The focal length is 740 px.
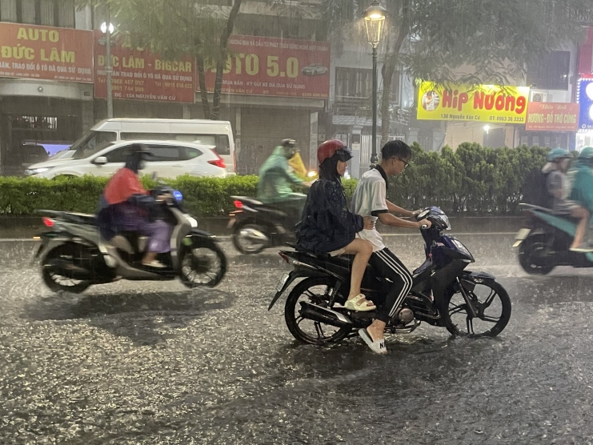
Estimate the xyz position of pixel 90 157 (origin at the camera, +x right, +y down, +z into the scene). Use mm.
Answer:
(-4643, -1461, 16839)

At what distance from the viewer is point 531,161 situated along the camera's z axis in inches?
693

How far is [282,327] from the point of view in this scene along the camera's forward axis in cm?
644

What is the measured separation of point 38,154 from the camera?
85.8 ft

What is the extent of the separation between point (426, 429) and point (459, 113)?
1232 inches

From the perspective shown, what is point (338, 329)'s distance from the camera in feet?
20.1

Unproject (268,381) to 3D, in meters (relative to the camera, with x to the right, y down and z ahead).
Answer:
(-0.19, 1.05, 4.89)

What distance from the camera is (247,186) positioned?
15.0 metres

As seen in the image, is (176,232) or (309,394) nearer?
(309,394)

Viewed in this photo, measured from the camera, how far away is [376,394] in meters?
4.65

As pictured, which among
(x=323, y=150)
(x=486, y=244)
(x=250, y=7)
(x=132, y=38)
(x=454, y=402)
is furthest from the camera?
(x=250, y=7)

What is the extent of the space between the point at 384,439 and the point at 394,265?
188cm

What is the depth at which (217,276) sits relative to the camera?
8128 mm

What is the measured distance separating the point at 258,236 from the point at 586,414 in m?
6.88

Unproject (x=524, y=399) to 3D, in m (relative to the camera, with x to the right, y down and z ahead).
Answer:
(1.42, 1.10, 4.57)

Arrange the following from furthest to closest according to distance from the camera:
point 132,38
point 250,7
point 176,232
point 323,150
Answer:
point 250,7
point 132,38
point 176,232
point 323,150

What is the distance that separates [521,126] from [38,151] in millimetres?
22255

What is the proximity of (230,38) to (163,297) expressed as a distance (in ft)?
69.4

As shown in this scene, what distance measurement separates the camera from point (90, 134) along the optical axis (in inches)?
732

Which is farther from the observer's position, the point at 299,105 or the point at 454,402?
the point at 299,105

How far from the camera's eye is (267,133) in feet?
99.6

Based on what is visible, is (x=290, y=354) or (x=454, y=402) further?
(x=290, y=354)

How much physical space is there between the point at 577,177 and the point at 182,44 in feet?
54.4
